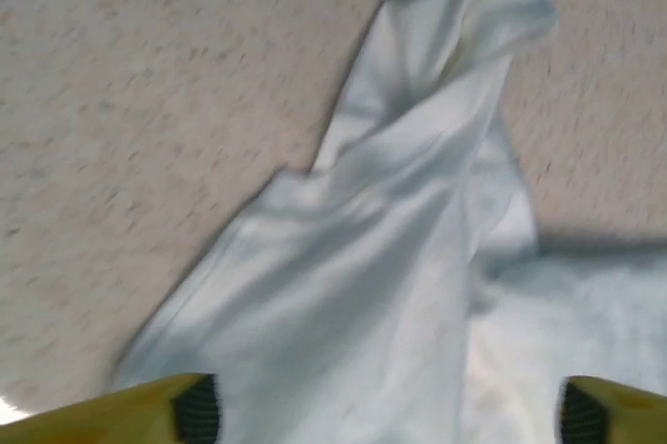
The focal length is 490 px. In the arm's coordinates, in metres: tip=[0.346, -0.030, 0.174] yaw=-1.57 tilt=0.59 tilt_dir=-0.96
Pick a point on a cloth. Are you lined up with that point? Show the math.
Cloth: pixel (376, 317)
Spot straight below the gripper: (225, 247)
Gap right in the picture ≈ 0.071 m
Gap up in the picture ≈ -0.040 m
Picture right, in the arm's axes = (cos(yaw), sin(yaw)) = (cos(-1.57), sin(-1.57)) = (0.001, -1.000)
Picture up, in the arm's axes = (-sin(yaw), cos(yaw)) = (1.000, 0.001)
Move = gap right × picture right + gap up × picture up = 0.071 × (0.001, -1.000) + (-0.040) × (1.000, 0.001) = (-0.040, -0.071) m
New position = tip + move = (0.346, -0.030) + (-0.040, -0.071) = (0.306, -0.101) m
Length of the move = √((-0.040)² + (-0.071)²) = 0.081 m
Lined up (within 0.02 m)? 0.081 ≥ 0.02, so no
